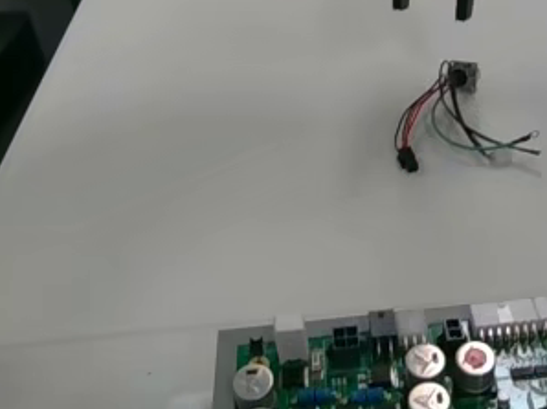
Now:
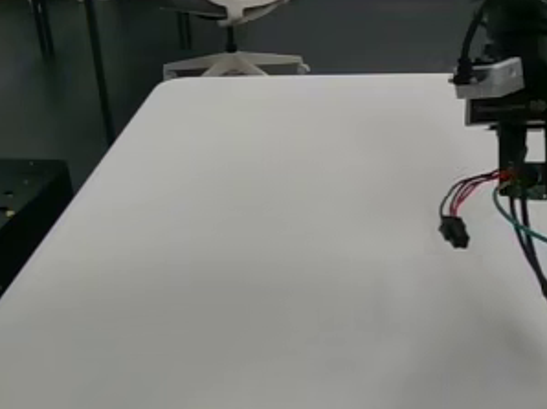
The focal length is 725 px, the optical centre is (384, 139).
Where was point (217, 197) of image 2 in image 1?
[195, 45]
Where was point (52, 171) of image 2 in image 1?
[15, 23]
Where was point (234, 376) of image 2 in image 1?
[234, 211]
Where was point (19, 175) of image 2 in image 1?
out of view
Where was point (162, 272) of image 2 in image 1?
[154, 121]
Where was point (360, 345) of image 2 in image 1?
[345, 176]
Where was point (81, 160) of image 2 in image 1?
[42, 9]
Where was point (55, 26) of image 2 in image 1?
out of view
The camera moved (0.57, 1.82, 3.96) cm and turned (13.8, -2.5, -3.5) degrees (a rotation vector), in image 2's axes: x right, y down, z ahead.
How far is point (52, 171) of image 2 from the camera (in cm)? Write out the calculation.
Match in image 1: (15, 23)
Lens distortion: small
Corrected for the turn = (15, 23) rotated by (-13.8, 2.5, 3.5) degrees = (61, 179)
Disparity in x = 61 - 52 = 9 px, too small to triangulate
Estimated depth ≈ 219.4 cm
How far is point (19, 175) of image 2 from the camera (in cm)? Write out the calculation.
Match in image 1: out of view, so can't triangulate
Estimated depth ≈ 216.7 cm
